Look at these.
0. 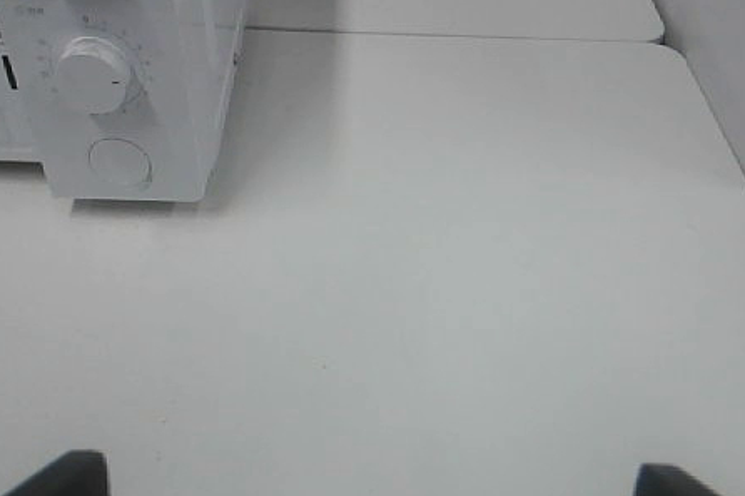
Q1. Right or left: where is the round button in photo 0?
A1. Left

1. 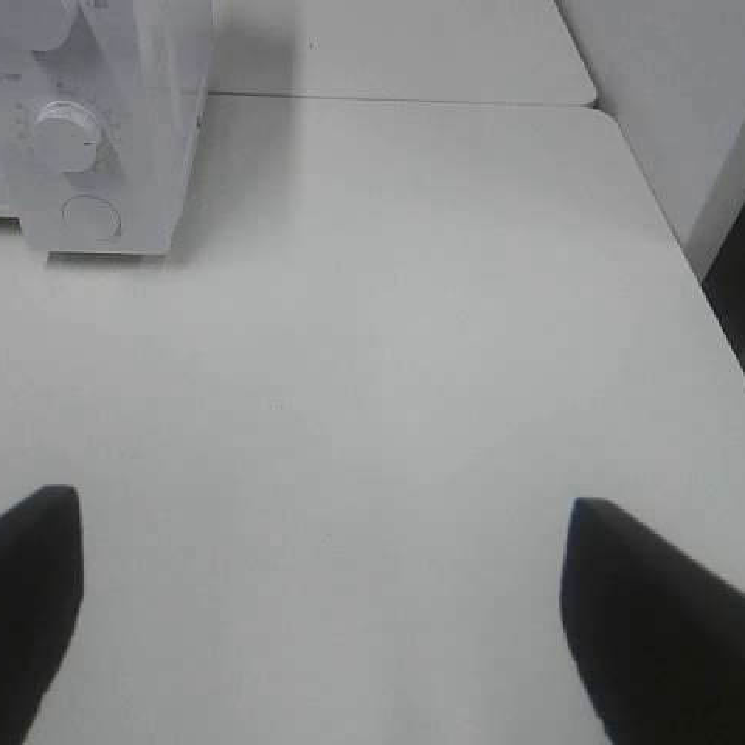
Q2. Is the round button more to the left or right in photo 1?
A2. Left

